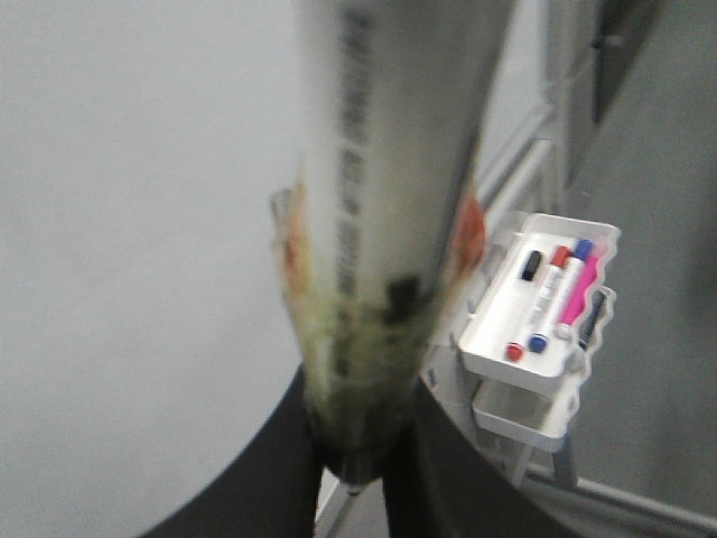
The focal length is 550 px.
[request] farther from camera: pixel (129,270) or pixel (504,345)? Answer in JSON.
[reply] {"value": "pixel (504,345)"}
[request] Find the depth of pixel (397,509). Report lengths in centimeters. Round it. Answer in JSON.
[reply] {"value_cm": 9}
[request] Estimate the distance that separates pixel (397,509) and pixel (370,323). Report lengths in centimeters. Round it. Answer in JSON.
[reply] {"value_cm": 5}
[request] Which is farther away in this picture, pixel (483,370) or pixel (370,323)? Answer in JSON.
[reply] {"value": "pixel (483,370)"}
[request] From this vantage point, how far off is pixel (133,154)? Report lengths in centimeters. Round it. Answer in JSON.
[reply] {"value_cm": 19}
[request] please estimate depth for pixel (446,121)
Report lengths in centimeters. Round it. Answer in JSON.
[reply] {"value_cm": 4}
